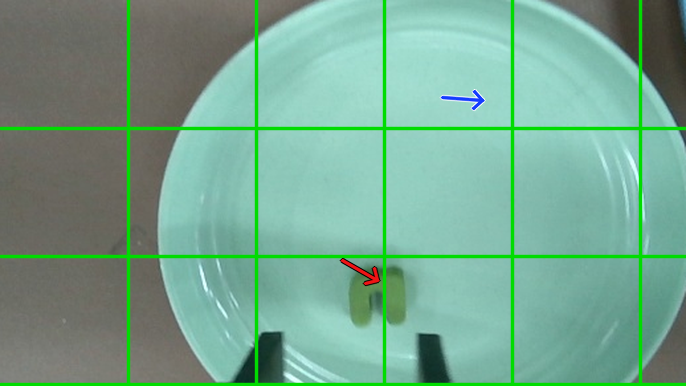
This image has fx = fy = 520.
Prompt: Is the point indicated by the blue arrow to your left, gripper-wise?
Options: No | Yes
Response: No

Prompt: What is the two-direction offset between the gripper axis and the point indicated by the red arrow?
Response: 0.9 cm to the right / 2.0 cm up

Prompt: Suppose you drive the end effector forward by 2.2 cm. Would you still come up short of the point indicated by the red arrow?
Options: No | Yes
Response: Yes

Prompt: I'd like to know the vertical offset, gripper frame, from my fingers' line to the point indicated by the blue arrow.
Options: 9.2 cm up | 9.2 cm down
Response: 9.2 cm up

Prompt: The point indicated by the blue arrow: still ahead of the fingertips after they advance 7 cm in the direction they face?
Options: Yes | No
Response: No

